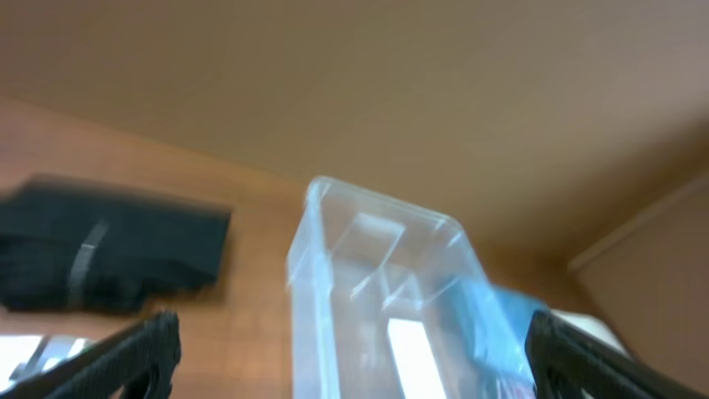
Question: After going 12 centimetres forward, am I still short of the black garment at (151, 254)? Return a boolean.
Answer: true

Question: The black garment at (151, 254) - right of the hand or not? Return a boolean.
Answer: false

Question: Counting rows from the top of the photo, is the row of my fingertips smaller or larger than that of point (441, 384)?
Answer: smaller

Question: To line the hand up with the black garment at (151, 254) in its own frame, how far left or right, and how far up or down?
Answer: 23.1 centimetres left / 16.0 centimetres down

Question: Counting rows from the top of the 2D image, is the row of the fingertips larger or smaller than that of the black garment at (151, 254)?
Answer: larger

